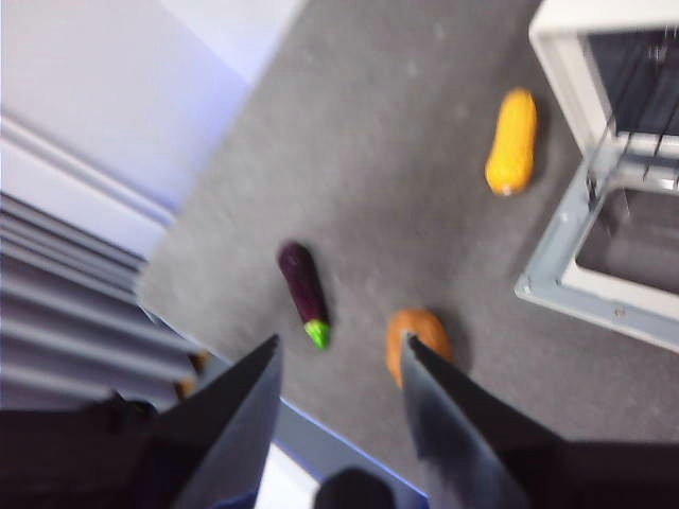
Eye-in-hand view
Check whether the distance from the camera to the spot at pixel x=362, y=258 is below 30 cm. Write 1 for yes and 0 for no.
0

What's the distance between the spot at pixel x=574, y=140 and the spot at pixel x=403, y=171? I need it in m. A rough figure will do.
about 0.21 m

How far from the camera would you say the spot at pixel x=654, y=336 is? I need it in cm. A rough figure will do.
about 36 cm

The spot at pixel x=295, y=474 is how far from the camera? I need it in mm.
about 532 mm

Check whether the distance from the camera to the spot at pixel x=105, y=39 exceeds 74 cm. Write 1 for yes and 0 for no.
1

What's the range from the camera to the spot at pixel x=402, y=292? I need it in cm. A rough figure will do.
about 55 cm

